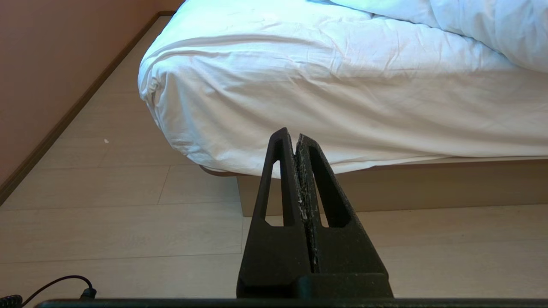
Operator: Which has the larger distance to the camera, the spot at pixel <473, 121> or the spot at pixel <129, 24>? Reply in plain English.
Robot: The spot at pixel <129, 24>, by depth.
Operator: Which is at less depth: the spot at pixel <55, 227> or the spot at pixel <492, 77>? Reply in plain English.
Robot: The spot at pixel <492, 77>, by the look of it.
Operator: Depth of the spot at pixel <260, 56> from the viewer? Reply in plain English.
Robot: Approximately 0.564 m.
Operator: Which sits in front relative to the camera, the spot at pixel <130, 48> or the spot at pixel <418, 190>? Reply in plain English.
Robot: That would be the spot at pixel <418, 190>.
